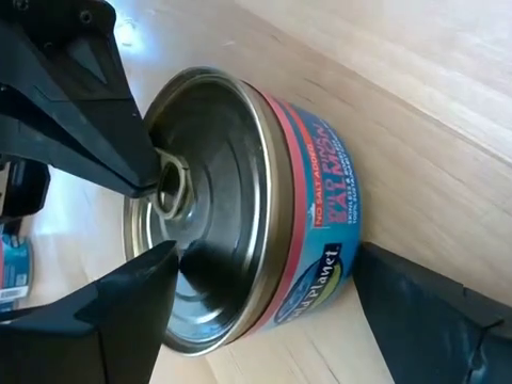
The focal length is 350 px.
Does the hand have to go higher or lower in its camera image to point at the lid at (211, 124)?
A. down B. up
B.
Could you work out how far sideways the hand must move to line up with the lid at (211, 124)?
18 mm left
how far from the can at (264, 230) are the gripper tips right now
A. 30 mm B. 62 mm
A.
